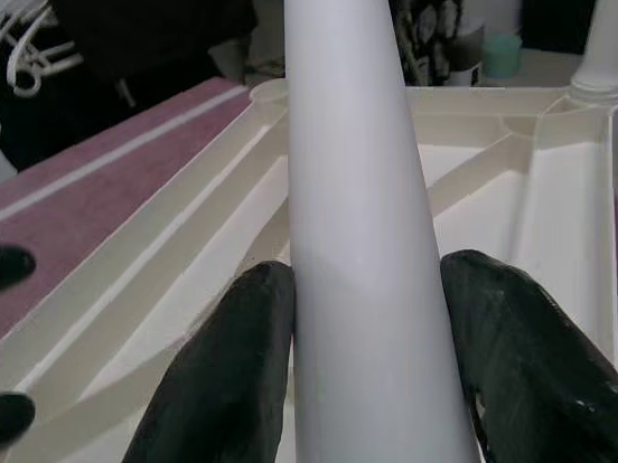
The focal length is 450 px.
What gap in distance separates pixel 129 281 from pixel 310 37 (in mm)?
217

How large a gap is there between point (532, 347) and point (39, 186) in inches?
22.19

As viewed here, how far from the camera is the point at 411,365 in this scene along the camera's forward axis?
0.078m

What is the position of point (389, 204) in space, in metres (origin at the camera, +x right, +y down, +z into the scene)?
(0.017, -0.006, 0.095)

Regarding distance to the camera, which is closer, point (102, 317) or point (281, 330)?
point (281, 330)

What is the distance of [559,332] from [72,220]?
0.467 m

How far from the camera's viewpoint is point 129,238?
298 mm

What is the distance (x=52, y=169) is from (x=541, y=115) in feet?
1.701

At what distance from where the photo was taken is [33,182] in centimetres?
52.3

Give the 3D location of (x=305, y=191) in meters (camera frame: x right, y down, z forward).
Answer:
(-0.001, -0.009, 0.104)

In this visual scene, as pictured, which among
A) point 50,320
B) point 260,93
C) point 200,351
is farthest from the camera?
point 260,93

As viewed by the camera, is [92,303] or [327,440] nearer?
[327,440]

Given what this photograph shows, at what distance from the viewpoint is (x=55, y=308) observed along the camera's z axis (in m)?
0.260

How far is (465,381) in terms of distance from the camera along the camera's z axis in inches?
3.02

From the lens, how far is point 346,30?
117mm

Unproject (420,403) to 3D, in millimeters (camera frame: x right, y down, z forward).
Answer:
(19, 29, 75)

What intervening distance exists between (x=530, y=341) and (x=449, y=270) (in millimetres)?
27

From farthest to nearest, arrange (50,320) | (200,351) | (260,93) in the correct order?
(260,93)
(50,320)
(200,351)

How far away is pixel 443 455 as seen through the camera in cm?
7.2

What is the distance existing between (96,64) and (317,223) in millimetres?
858

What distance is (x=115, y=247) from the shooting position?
290mm

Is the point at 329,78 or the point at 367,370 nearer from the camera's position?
the point at 367,370

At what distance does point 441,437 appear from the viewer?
73 millimetres
